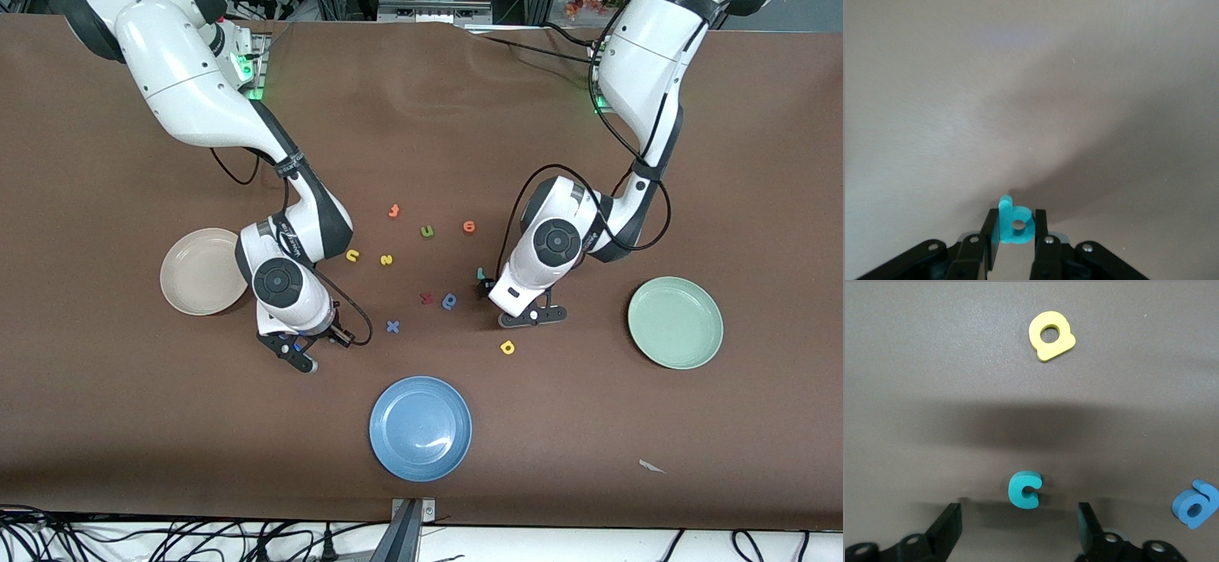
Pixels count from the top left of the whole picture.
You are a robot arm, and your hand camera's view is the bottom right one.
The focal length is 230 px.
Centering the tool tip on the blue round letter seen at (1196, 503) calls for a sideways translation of 5.1 inches right.
